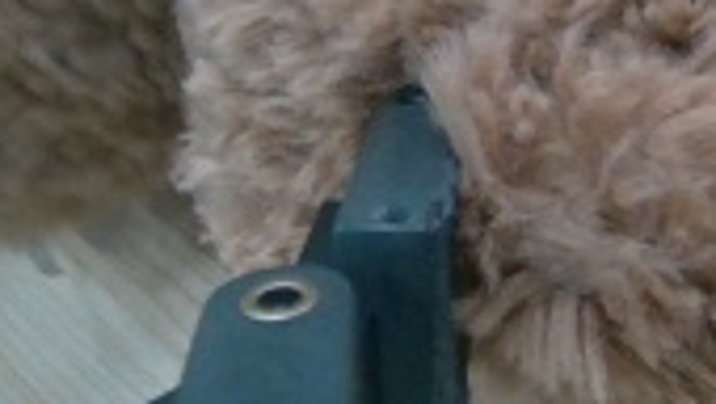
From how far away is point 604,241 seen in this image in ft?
0.248

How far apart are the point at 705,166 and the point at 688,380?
1.9cm

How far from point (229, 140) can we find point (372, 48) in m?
0.022

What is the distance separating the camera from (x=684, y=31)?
0.077 metres

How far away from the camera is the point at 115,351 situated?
22.7cm

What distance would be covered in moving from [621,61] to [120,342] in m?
0.175

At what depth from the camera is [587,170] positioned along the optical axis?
0.076 m

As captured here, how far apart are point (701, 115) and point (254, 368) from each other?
41mm

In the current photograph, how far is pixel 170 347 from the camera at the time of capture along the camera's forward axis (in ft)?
0.722

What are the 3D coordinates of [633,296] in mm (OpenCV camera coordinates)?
(23, 8, 76)

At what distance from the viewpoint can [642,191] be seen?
7.5 cm

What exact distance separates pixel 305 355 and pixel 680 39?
43 millimetres

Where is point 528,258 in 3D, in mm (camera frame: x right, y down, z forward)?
(15, 5, 78)

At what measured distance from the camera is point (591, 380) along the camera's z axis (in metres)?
0.077

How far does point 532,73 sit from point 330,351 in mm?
31

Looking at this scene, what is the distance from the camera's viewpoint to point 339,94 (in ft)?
0.311

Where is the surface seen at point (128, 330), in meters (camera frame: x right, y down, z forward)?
(-0.051, 0.029, 0.230)

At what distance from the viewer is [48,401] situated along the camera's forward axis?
0.227 meters
